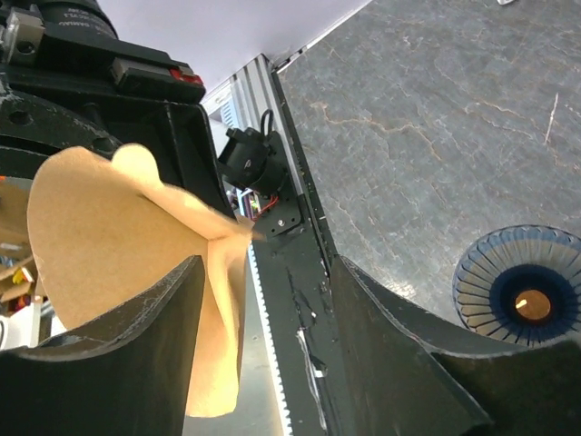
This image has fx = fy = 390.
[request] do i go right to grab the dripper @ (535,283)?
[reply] Yes
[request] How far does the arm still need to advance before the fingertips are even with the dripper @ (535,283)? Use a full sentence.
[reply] Moving straight along its axis, the tool tip reaches the level of the dripper @ (535,283) after 3.0 in.
